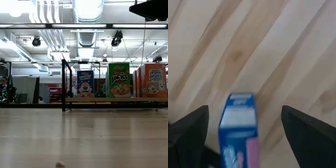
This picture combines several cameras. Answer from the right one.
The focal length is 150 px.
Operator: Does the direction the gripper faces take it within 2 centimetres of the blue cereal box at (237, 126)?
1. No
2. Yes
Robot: 1
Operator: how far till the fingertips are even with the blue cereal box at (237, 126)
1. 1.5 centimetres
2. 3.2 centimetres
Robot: 2
